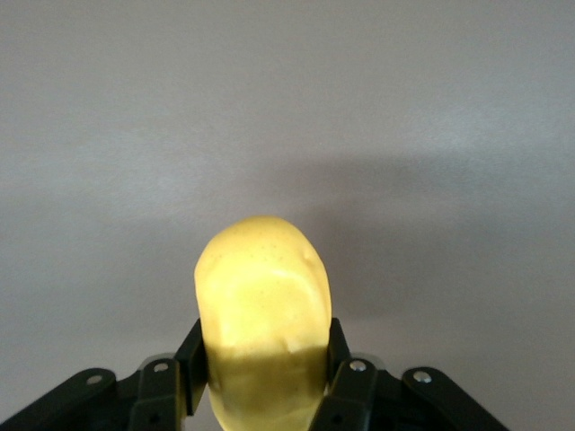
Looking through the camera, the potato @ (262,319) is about 12.1 cm away.
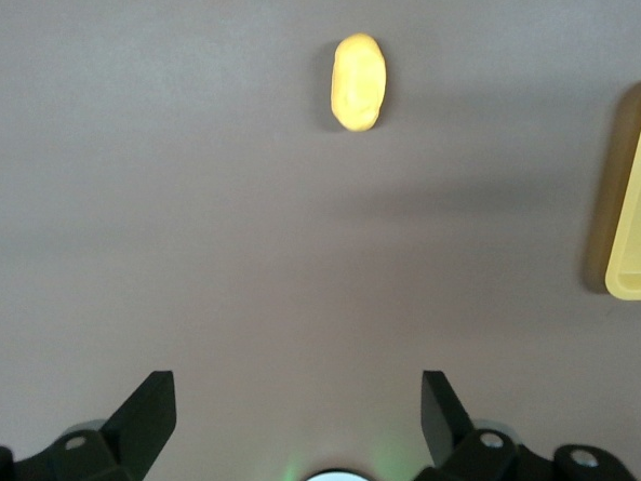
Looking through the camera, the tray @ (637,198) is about 46.1 cm away.
